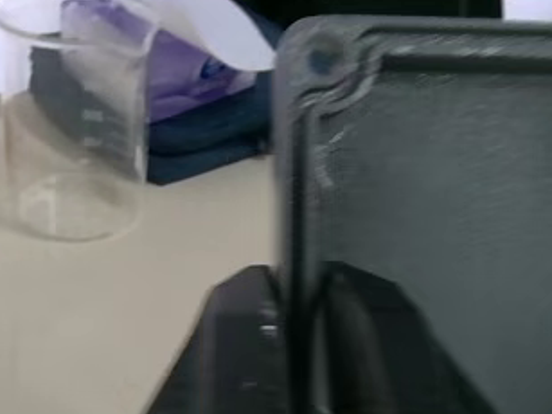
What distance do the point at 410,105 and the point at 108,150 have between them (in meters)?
0.327

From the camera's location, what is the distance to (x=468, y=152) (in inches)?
4.24

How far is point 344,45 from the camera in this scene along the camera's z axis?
0.092 m

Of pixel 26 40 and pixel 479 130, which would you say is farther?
pixel 26 40

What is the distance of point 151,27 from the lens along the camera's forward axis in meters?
0.385

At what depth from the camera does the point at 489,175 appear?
0.356ft

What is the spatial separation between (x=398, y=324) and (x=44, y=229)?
1.198 feet

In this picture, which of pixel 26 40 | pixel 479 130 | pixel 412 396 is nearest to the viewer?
pixel 412 396

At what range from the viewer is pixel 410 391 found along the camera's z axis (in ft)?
0.218

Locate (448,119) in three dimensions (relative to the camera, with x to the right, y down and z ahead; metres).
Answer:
(0.025, -0.013, 0.107)

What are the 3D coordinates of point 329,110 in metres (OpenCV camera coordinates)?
(0.007, -0.012, 0.093)

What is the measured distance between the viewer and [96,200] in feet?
1.370

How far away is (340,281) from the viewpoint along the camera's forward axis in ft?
0.282

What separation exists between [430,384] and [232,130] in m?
0.453

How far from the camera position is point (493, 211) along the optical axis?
0.359 feet

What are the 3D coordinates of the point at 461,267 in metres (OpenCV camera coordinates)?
(0.028, 0.009, 0.110)

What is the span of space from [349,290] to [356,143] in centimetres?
2.9

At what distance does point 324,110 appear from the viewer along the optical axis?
3.64 inches

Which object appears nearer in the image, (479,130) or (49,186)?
(479,130)

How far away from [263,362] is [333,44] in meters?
0.043

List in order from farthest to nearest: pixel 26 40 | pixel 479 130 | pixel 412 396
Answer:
pixel 26 40 > pixel 479 130 > pixel 412 396
